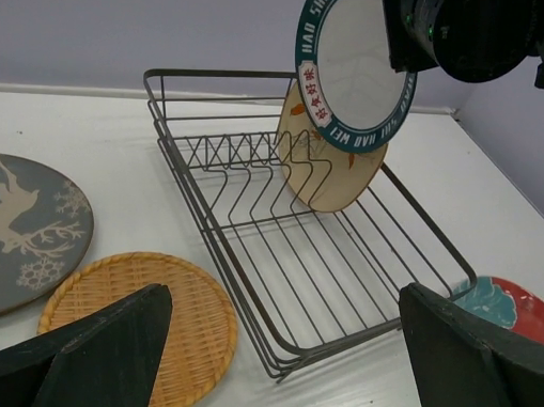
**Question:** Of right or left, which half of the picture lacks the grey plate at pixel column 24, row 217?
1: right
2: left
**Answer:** 1

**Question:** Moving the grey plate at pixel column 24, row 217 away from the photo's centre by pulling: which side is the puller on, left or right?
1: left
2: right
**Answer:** 1

